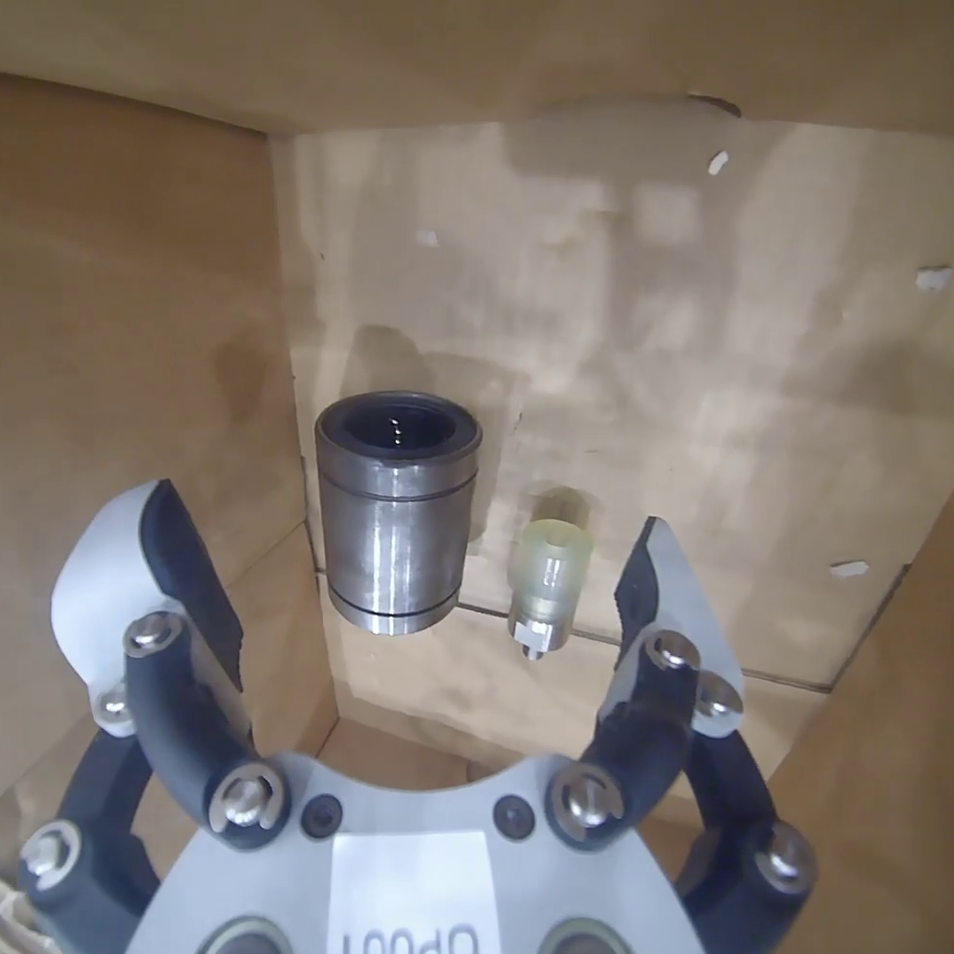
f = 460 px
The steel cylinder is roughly 45 millimetres across.
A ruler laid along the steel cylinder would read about 78 millimetres.
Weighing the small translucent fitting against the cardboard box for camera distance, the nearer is the cardboard box.
